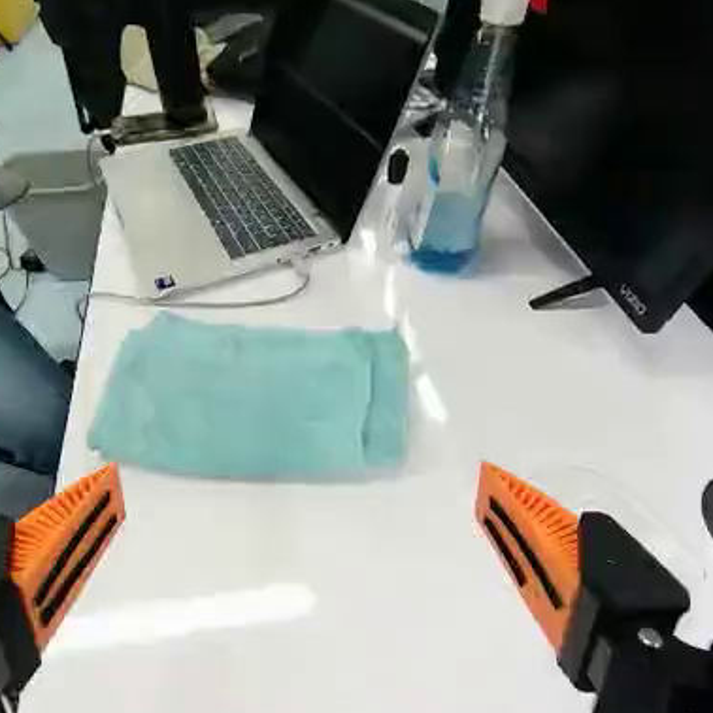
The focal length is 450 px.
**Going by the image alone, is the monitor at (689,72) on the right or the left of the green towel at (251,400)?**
right

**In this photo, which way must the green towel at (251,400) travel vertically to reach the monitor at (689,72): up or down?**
up

